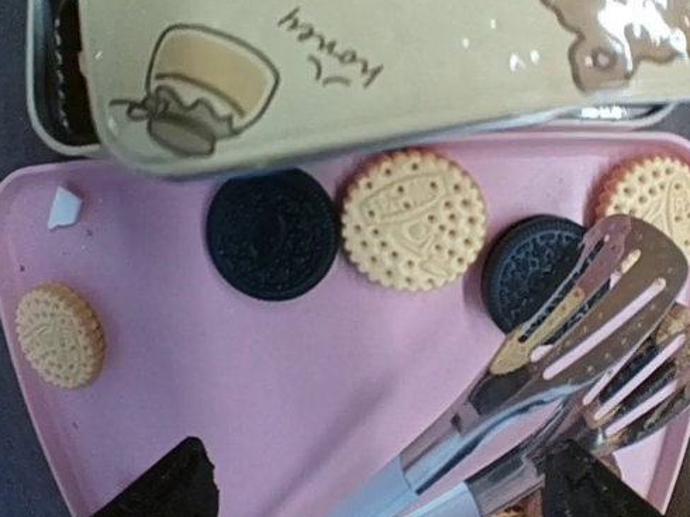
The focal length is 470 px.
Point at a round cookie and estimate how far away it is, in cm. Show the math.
Position in the image: (413, 210)
Edges: (342, 220), (485, 220)
Size in pixels = 485 - 342 = 143 px
Real size: about 4.6 cm
Depth = focal length * real size / size in pixels = 470 * 4.6 / 143 = 15.1 cm
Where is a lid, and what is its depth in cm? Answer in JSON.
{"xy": [275, 16], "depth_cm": 9.5}
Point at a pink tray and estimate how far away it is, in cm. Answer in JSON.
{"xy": [303, 392], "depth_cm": 17.7}
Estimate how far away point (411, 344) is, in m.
0.171
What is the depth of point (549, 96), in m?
0.095
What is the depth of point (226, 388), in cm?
17.9
